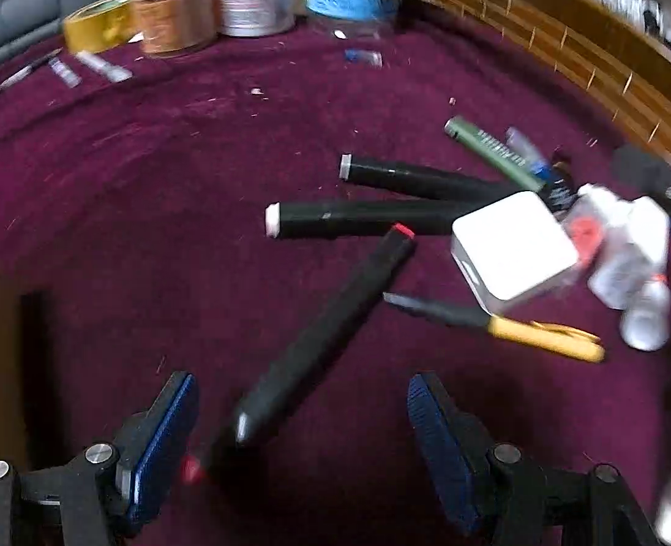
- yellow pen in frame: Yes
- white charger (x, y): (512,250)
